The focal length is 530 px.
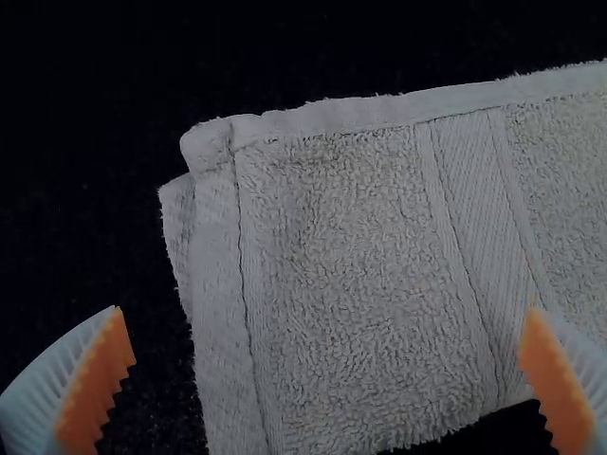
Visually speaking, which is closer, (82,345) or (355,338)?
(82,345)

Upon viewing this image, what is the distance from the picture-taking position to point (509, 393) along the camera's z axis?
135mm

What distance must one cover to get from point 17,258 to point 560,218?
192mm

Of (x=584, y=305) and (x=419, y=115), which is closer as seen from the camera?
(x=584, y=305)

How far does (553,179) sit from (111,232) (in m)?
0.146

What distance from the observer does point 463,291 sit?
14.3cm

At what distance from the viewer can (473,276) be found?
14.4 cm

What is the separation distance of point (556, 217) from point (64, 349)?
13.9cm

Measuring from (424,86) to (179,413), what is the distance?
0.130 meters

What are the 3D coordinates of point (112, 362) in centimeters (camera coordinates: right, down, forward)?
(-4.8, 2.7, 10.2)

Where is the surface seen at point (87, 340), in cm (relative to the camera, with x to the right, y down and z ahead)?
(-5.1, 2.2, 9.8)

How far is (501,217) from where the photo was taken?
5.86 inches

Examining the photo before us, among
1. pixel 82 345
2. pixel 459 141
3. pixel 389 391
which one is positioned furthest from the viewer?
pixel 459 141

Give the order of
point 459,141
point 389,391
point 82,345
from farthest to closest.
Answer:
1. point 459,141
2. point 389,391
3. point 82,345

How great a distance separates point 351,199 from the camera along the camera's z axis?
148 mm

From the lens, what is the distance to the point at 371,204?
14.8 cm

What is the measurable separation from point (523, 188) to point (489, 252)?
0.94 inches

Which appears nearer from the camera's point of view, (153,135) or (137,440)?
(137,440)

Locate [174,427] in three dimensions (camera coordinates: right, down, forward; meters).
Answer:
(-0.049, 0.060, 0.148)

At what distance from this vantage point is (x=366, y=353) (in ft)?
0.449

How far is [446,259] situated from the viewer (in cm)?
14.6

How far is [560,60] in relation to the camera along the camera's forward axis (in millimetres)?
160
